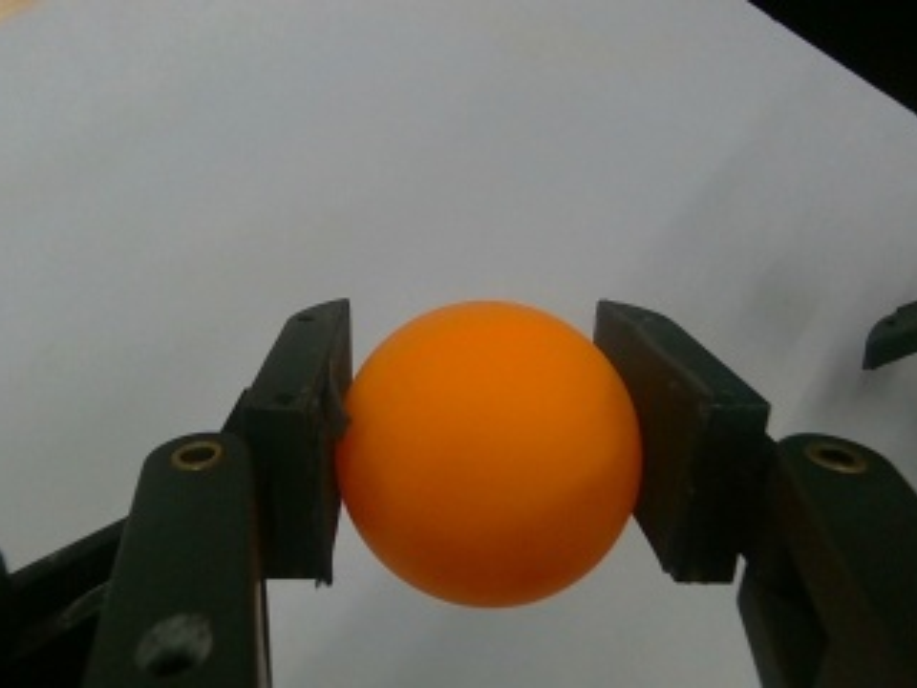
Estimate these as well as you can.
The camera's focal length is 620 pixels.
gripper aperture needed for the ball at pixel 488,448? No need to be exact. I'd put it at 4 cm.
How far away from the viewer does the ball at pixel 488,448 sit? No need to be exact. Somewhere near 8 cm.
